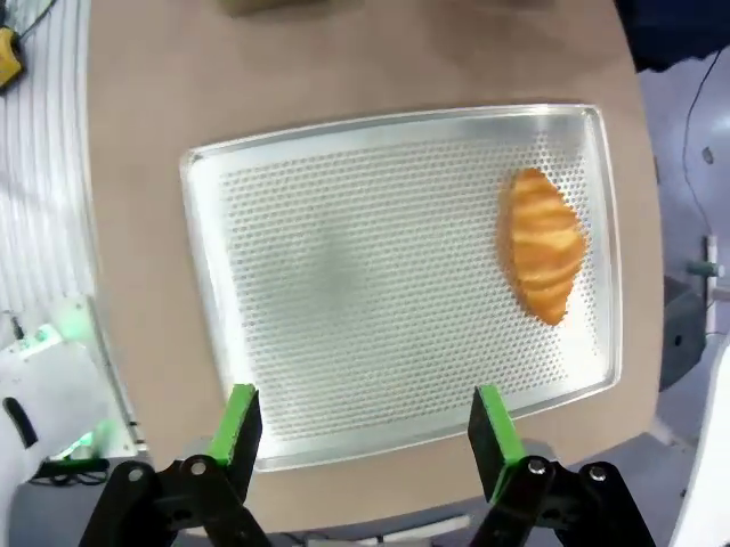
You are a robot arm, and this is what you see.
real distance pixel (681, 67) to pixel (114, 367) = 2.21 m.
lens-to-pixel (114, 367) distance = 0.49 m.
depth of pixel (70, 333) = 0.46 m.
depth reading for pixel (465, 87) = 0.35 m.
depth to pixel (681, 67) = 1.28 m.
pixel (611, 390) depth = 0.41 m.
